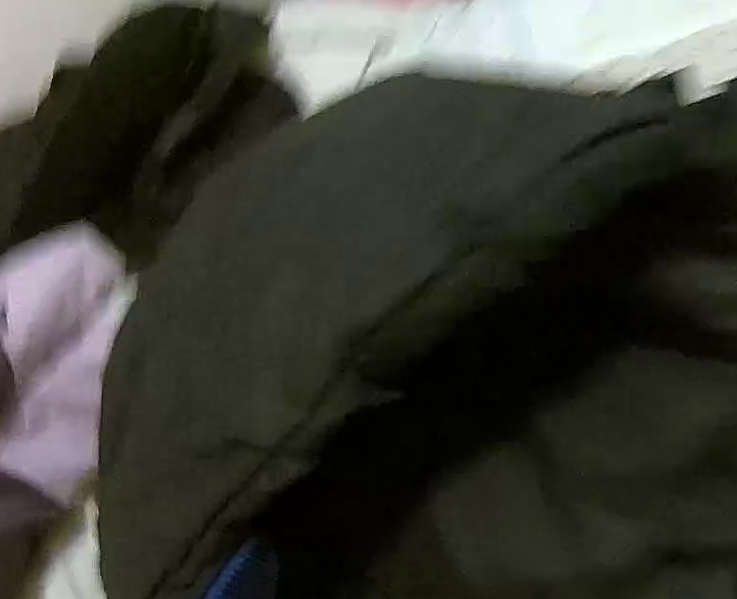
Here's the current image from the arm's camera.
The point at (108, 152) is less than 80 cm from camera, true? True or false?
true

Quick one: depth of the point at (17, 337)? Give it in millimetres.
311 mm from the camera.

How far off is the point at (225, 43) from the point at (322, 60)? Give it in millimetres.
Around 139 mm.

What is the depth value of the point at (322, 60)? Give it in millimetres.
It's about 691 mm away.

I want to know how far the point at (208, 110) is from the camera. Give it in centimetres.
I'd say 59.8 cm.

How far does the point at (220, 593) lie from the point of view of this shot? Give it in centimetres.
About 9.2 cm.

